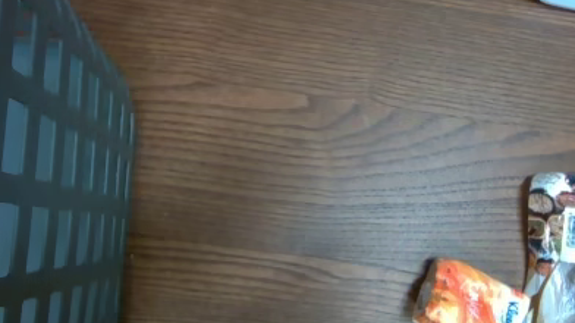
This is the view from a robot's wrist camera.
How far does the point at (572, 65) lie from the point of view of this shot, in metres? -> about 0.367 metres
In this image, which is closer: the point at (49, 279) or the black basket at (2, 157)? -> the black basket at (2, 157)
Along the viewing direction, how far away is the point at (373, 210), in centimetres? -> about 35.7 centimetres
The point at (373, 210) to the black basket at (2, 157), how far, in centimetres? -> about 24.3 centimetres
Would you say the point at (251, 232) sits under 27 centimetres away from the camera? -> no
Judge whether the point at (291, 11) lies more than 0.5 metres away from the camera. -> no
